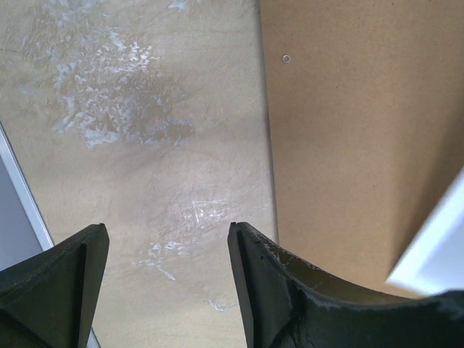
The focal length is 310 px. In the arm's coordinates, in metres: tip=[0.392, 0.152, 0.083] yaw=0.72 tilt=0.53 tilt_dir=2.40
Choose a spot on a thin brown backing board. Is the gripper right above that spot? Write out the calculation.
Thin brown backing board: pixel (378, 90)
Going straight down, the gripper lands at: (179, 184)
Gap right in the picture ≈ 0.120 m
Gap up in the picture ≈ 0.064 m
Picture right, in the arm's axes = (cos(yaw), sin(yaw)) = (cos(0.72), sin(0.72)) = (0.752, 0.659)
Picture up, in the arm's axes = (-sin(yaw), cos(yaw)) = (-0.659, 0.752)
Move = gap right * picture right + gap up * picture up = 0.120 * (0.752, 0.659) + 0.064 * (-0.659, 0.752) = (0.048, 0.127) m
Target = tip + move = (0.392, 0.152) + (0.048, 0.127) = (0.440, 0.279) m
Distance to move = sqrt(0.048^2 + 0.127^2) = 0.136 m
Lined up (within 0.02 m)? 0.136 >= 0.02, so no
